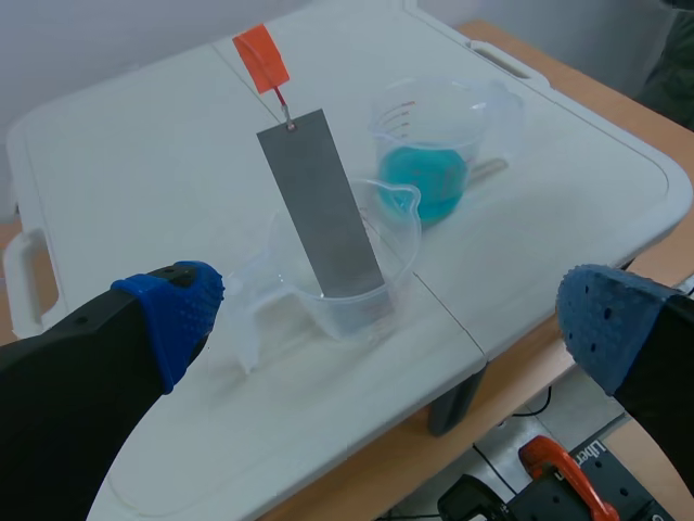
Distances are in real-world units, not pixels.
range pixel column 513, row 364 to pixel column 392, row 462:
0.17 m.
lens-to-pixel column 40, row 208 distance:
0.41 m.
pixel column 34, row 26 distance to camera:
0.58 m.
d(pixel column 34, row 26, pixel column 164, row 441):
0.62 m.
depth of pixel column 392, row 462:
0.42 m.
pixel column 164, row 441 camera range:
0.28 m.
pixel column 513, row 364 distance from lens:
0.46 m.
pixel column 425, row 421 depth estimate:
0.43 m.
